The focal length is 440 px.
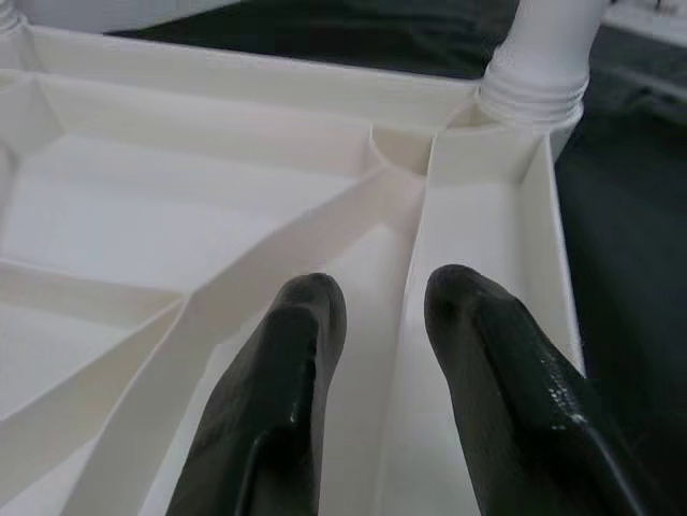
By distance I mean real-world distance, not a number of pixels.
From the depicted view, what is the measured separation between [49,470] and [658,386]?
0.679 feet

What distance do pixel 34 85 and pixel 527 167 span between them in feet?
0.892

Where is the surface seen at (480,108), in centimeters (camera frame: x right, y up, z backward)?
(7.1, 7.9, -23.4)

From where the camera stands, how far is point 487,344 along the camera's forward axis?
2.66 inches

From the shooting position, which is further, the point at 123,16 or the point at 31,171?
the point at 123,16

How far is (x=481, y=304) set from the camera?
75 mm

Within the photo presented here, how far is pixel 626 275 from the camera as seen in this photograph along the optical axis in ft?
0.677

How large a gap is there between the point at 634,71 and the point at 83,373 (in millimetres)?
430

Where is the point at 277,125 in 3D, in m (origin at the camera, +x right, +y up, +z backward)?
(-0.037, 0.069, -0.229)

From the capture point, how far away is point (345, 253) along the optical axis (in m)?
0.193

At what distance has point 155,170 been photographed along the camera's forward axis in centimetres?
23.3

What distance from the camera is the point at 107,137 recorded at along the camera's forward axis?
251mm

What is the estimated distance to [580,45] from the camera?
0.208 m

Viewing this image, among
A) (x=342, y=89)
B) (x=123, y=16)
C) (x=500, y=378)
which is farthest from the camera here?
(x=123, y=16)

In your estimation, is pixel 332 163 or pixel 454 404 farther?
pixel 332 163

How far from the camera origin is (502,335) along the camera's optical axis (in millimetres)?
67

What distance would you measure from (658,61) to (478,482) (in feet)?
1.426

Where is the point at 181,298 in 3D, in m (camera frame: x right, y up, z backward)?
(-0.053, -0.013, -0.139)

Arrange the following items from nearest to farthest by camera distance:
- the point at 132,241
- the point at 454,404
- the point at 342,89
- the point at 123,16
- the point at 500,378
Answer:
the point at 500,378
the point at 454,404
the point at 132,241
the point at 342,89
the point at 123,16

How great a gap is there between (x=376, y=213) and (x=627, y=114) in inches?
8.83

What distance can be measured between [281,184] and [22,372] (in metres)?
0.131

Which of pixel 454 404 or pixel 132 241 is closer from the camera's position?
pixel 454 404

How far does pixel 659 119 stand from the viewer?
0.302 metres
